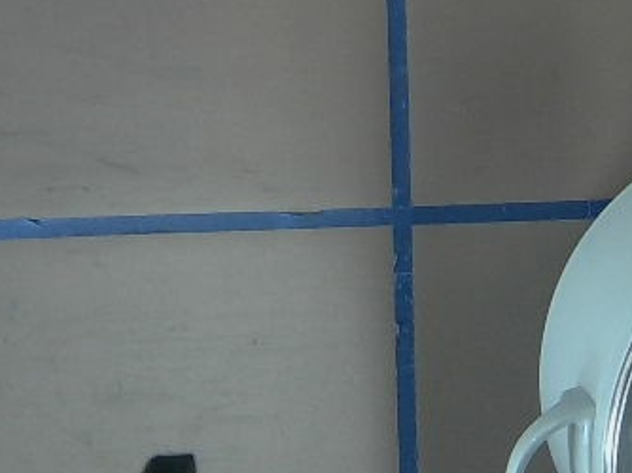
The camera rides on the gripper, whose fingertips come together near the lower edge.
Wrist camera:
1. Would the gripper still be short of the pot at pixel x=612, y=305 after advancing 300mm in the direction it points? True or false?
False
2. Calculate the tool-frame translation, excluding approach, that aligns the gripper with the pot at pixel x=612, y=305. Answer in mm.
77mm right, then 23mm down
